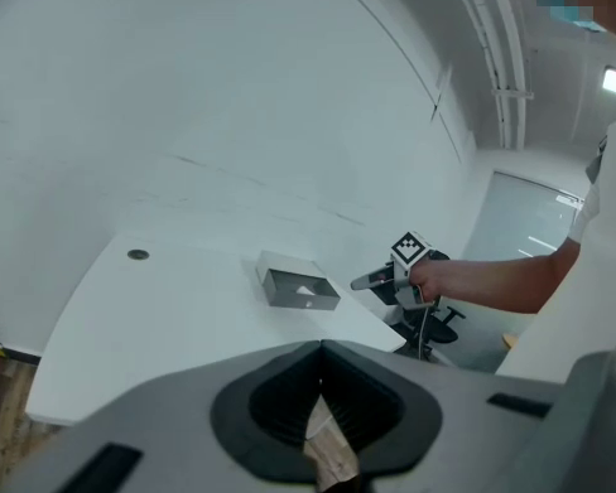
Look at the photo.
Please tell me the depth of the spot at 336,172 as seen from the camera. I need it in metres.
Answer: 0.827 metres
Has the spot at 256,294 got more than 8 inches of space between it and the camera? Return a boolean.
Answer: True
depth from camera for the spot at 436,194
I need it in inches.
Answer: 53.3 inches
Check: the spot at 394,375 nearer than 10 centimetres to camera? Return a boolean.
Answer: True
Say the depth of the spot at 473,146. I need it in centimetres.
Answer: 151.1 centimetres
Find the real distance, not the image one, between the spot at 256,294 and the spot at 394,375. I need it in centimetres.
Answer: 50.6 centimetres
